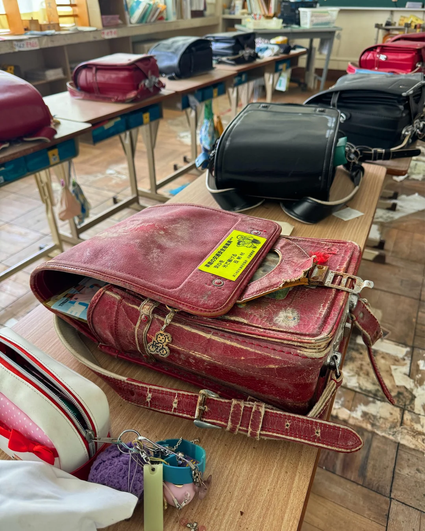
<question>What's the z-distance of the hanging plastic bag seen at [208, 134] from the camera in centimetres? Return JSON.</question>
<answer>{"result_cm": 204.3}</answer>
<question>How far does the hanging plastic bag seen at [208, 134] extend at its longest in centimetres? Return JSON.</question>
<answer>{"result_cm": 25.2}</answer>
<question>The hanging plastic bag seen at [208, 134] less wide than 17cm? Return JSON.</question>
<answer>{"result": true}</answer>
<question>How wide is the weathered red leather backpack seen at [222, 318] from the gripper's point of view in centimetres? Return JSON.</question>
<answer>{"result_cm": 20.3}</answer>
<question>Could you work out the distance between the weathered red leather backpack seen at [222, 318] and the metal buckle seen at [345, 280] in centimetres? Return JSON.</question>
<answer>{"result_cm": 13.2}</answer>
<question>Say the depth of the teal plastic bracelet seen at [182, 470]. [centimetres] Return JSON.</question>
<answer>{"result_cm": 46.6}</answer>
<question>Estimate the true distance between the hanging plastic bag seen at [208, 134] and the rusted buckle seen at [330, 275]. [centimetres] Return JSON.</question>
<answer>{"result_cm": 156.3}</answer>
